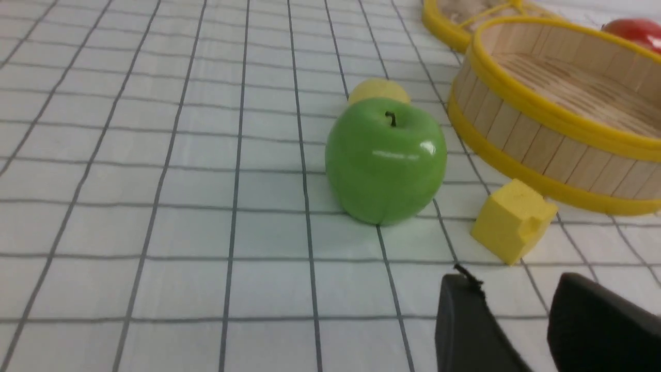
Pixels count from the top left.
With the gripper opened to 20 mm, will the yellow cube fit between the fingers? Reply YES or NO.
=> NO
farther from camera: the basket located at <554, 105> or the yellow cube?
=> the basket
Give your best guess for how wide the green apple is. No need to be exact.
=> 77 mm
If I'm looking through this camera, how far away is the yellow bun? No need to be exact.
=> 387 mm
How far away does the green apple sit from the point where this was shot? No need to be exact.
=> 278 mm
